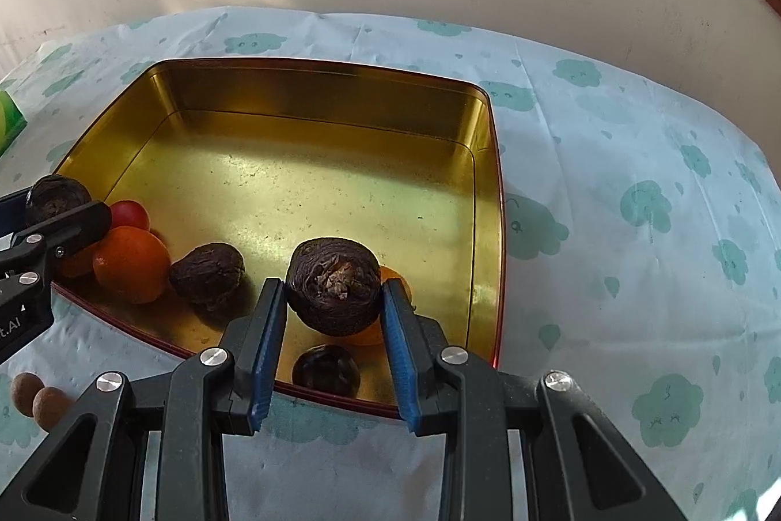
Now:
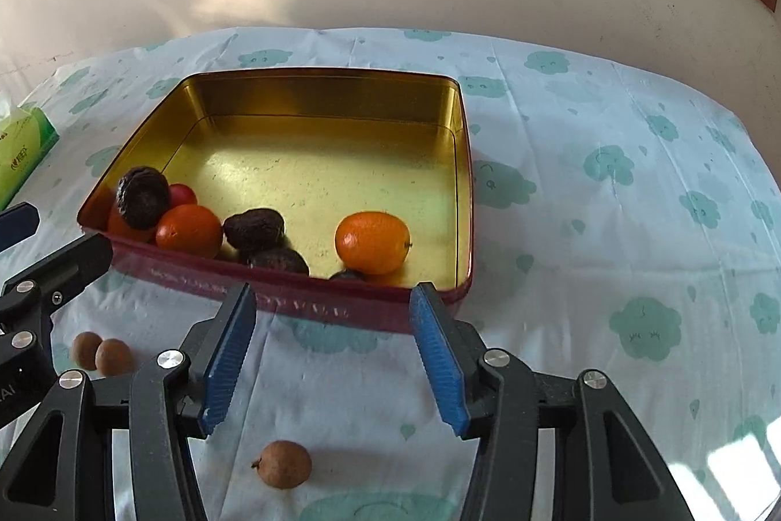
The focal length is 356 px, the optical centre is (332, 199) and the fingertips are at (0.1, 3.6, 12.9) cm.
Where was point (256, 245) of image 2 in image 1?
[209, 294]
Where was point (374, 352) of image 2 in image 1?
[353, 444]
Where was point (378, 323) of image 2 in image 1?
[362, 404]
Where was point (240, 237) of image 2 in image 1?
[192, 284]
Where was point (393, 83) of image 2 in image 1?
[404, 86]
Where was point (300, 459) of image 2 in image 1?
out of view
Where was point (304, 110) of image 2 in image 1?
[293, 111]
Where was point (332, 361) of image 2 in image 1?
[299, 450]
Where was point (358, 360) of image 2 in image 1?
[332, 452]
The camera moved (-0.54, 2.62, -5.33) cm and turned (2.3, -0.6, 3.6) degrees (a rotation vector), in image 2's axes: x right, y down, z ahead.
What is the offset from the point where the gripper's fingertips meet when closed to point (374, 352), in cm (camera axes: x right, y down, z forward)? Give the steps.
In image 1: (353, 444)
Lens distortion: too large to triangulate
Depth by eye ≈ 17.1 cm
Right of the camera ≈ 2.2 cm
Down from the camera ≈ 7.9 cm
From the fingertips = (right, down, depth) − fingertips = (2.2, 7.9, 17.1) − (0.1, 3.6, 12.9) = (2.1, 4.3, 4.2) cm
Between the fingers? no
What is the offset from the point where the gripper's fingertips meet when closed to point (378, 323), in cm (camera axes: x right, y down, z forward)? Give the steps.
In image 1: (362, 404)
Lens distortion: too large to triangulate
Depth by eye ≈ 16.9 cm
Right of the camera ≈ 2.3 cm
Down from the camera ≈ 6.2 cm
From the fingertips = (right, down, depth) − fingertips = (2.3, 6.2, 16.9) − (0.1, 3.6, 12.9) = (2.2, 2.6, 4.0) cm
Between the fingers? no
